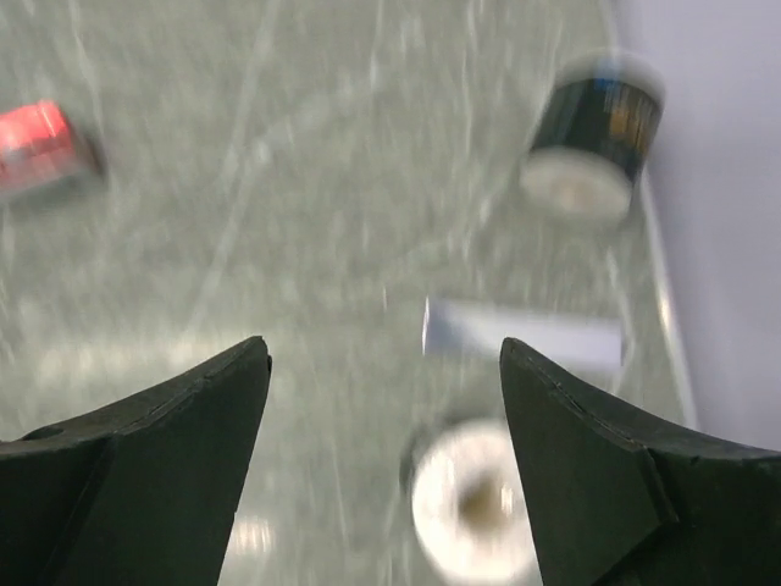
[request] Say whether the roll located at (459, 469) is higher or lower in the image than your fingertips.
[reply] lower
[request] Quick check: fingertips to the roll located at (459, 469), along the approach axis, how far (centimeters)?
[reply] 3.0 cm
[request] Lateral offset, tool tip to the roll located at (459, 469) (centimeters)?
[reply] right 4.4 cm
